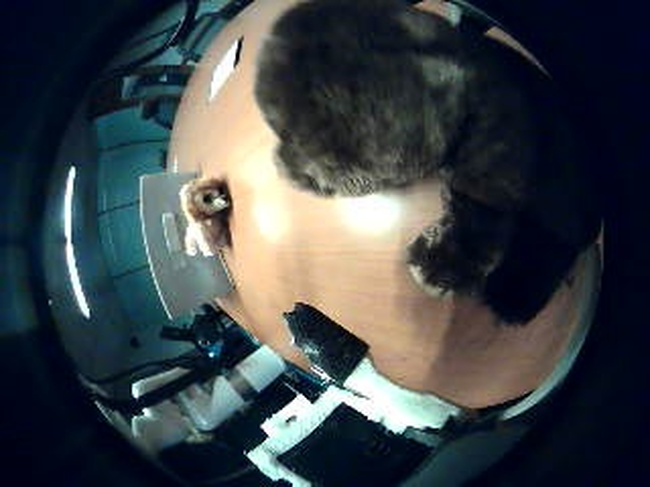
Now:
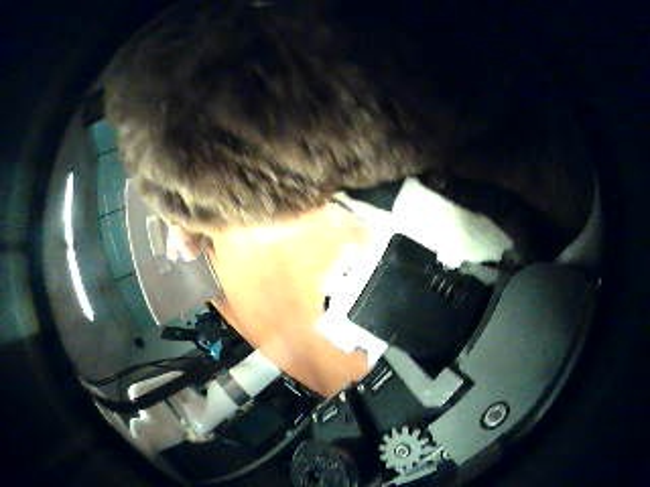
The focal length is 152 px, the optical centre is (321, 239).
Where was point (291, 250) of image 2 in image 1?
[320, 244]
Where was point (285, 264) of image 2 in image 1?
[312, 255]
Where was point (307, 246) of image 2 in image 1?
[334, 240]
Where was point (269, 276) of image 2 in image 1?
[294, 267]
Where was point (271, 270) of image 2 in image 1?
[297, 262]
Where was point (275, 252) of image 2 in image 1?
[304, 246]
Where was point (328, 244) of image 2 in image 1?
[351, 238]
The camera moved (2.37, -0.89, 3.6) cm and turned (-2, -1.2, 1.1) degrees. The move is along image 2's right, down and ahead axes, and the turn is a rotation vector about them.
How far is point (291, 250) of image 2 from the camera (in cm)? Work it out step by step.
Match in image 1: (320, 244)
Lens distortion: small
Corrected for the turn = (320, 244) rotated by (2, 1.2, -1.1) degrees = (323, 239)
Shift in x = 323 - 291 = 32 px
Pixels from centre = 323 - 321 = 2 px
Depth = (focal length × move right - pixels from centre × move ahead) / shift = (152 × 2.37 - 2 × 3.6) / 32 = (360.24 - 7.2) / 32 = 353.04 / 32 = 11.0 cm
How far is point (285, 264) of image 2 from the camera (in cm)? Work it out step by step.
Match in image 1: (312, 255)
Lens distortion: small
Corrected for the turn = (312, 255) rotated by (2, 1.2, -1.1) degrees = (315, 250)
Shift in x = 315 - 285 = 30 px
Pixels from centre = 315 - 321 = -6 px
Depth = (focal length × move right - pixels from centre × move ahead) / shift = (152 × 2.37 - (-6) × 3.6) / 30 = (360.24 - (-21.6)) / 30 = 381.84 / 30 = 12.7 cm
